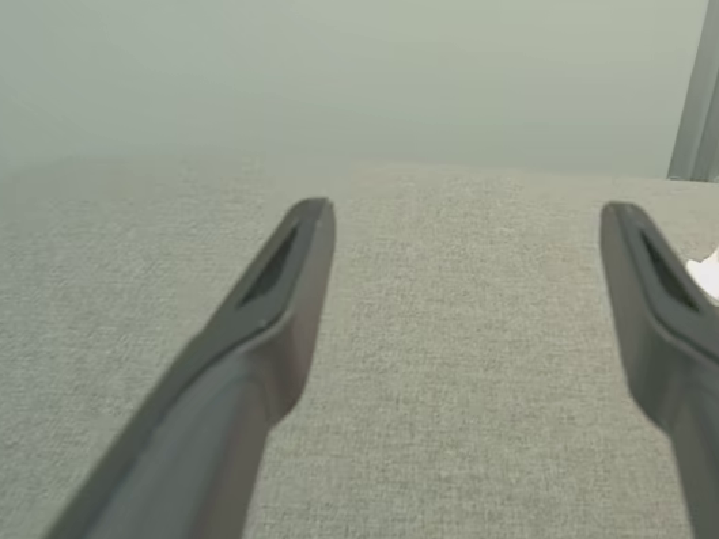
the surface at <581, 336> z distance from camera: 12.5 inches.
measured depth of the surface at <377, 382>: 11.7 inches.
the surface at <540, 493> depth (from camera): 9.8 inches.
the surface at <339, 3> z distance from camera: 28.5 inches.
the surface at <522, 101> depth estimate: 29.7 inches.
range the surface at <377, 382> to the surface at <253, 16>: 22.8 inches.
the surface at <253, 16> observed depth: 29.4 inches.
the surface at <575, 426> camera depth: 10.8 inches.
